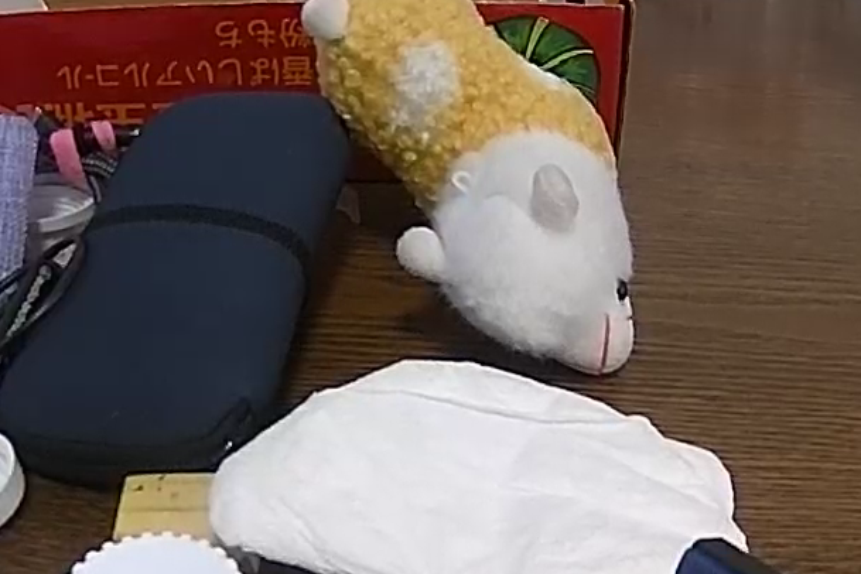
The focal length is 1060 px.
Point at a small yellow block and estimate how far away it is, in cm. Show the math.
Location: (166, 504)
Edge pixels: (117, 504), (209, 509)
Span in pixels = √((209 − 117)² + (509 − 504)²) = 92 px
True span ≈ 2.1 cm
Depth = focal length × true span ÷ span in pixels = 1060 × 2.1 ÷ 92 = 24.2 cm
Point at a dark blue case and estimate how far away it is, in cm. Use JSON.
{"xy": [180, 282], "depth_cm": 26.2}
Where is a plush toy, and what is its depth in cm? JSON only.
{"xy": [498, 183], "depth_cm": 27.1}
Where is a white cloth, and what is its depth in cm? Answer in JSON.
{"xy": [477, 515], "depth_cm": 21.7}
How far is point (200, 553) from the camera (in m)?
0.21
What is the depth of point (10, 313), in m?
0.27
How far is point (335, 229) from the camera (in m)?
0.36
